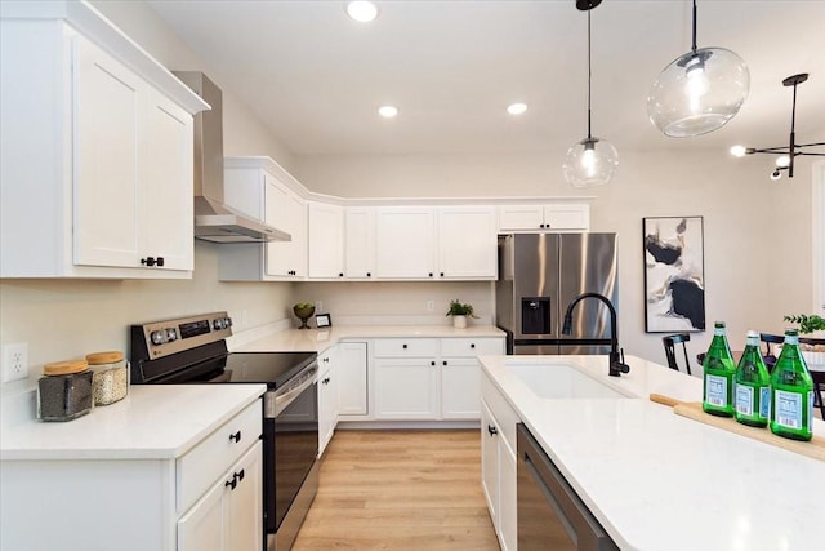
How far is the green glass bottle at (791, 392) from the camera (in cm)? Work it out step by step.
Edge pixels: (793, 329), (791, 439)
Real size ≈ 29.0 cm
Apparent size = √((793 - 791)² + (439 - 329)²) = 110 px
Focal length ≈ 390 px
Distance from the camera = focal length · real size / apparent size = 390 · 29.0 / 110 = 102.8 cm
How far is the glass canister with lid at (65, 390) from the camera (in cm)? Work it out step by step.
Edge pixels: (65, 360), (65, 422)
Real size ≈ 20.6 cm
Apparent size = 422 - 360 = 62 px
Distance from the camera = focal length · real size / apparent size = 390 · 20.6 / 62 = 129.6 cm
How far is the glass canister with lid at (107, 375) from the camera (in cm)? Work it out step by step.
Edge pixels: (104, 351), (113, 403)
Real size ≈ 20.4 cm
Apparent size = √((113 - 104)² + (403 - 351)²) = 53 px
Distance from the camera = focal length · real size / apparent size = 390 · 20.4 / 53 = 150.1 cm
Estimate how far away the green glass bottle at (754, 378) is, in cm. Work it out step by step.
Edge pixels: (752, 330), (752, 426)
Real size ≈ 28.0 cm
Apparent size = 426 - 330 = 96 px
Distance from the camera = focal length · real size / apparent size = 390 · 28.0 / 96 = 113.8 cm
